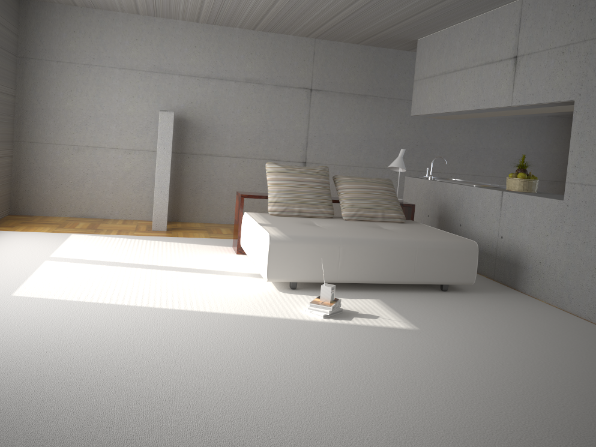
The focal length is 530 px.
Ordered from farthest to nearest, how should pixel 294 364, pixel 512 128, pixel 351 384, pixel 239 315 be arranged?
pixel 512 128 > pixel 239 315 > pixel 294 364 > pixel 351 384

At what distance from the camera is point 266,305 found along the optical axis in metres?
4.42

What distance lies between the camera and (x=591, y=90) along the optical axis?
4.71m

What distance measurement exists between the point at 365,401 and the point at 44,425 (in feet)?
5.04

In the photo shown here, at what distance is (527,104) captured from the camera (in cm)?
555

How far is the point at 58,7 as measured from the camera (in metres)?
7.57

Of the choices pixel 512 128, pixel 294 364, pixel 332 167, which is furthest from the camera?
pixel 512 128

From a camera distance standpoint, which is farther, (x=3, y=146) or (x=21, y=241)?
(x=3, y=146)

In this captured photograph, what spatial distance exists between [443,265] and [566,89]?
2067mm

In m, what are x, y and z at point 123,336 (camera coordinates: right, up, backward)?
(-1.12, -0.73, -3.49)

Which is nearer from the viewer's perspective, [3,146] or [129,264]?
[129,264]

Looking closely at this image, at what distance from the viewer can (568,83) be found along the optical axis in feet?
16.3

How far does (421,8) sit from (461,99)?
1283 millimetres

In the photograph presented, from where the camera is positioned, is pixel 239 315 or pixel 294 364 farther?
pixel 239 315

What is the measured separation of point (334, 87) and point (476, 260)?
4.50 metres

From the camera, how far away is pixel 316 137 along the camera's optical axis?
8808 mm

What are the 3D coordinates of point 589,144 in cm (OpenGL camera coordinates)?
(262, 71, -473)

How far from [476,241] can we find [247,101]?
13.8ft

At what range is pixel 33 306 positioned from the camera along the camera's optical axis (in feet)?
12.9

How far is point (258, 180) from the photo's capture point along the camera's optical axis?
868 cm

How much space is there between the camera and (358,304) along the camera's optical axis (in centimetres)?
466

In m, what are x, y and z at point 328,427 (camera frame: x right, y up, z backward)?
(0.14, -0.96, -2.58)

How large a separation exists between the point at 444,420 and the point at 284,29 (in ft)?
22.1
